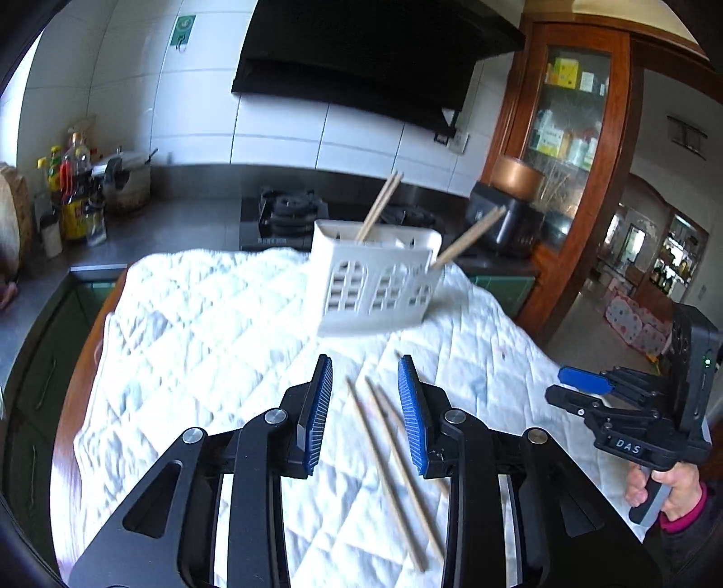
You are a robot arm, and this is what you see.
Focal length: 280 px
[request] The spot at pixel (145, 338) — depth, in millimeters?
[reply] 280 millimeters
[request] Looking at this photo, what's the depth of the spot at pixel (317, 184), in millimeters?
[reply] 1007 millimeters
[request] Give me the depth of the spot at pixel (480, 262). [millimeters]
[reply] 874 millimeters
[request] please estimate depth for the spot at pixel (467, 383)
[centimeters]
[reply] 36.1 centimeters
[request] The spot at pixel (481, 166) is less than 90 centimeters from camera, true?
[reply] nope
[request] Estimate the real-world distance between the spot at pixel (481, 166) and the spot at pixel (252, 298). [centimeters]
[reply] 132.1 centimeters
